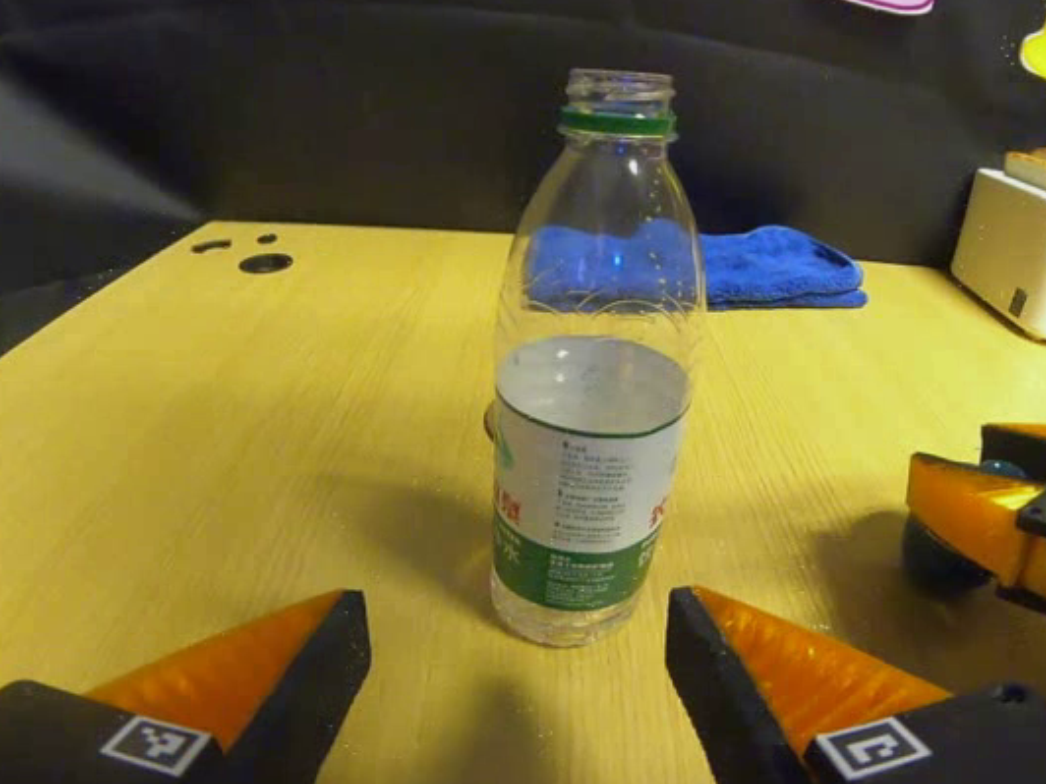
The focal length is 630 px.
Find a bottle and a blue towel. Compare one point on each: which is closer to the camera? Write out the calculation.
Bottle: pixel (606, 270), depth: about 16.1 cm
Blue towel: pixel (771, 266), depth: about 56.0 cm
Depths: 16.1 < 56.0
Answer: bottle
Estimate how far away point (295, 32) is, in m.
0.525
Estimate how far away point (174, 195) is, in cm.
63.6
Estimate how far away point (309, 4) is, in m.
0.507
